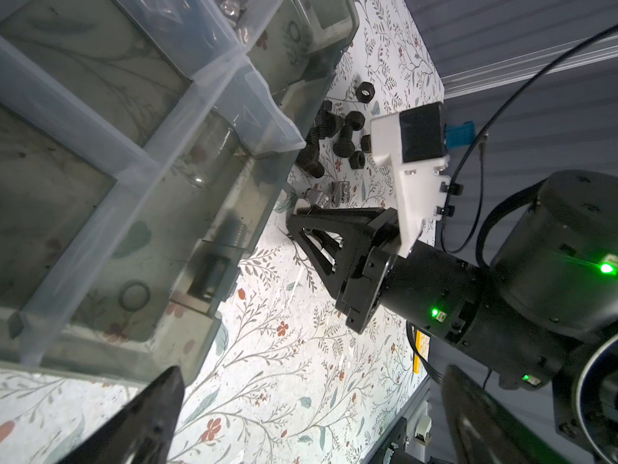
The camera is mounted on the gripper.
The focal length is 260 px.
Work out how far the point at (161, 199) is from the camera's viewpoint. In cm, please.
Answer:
16 cm
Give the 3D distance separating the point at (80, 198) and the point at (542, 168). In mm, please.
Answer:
794 mm
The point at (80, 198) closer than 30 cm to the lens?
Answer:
yes
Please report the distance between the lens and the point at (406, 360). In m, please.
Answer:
0.54 m
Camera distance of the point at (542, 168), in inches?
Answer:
23 in
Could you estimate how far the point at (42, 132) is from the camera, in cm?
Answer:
12 cm
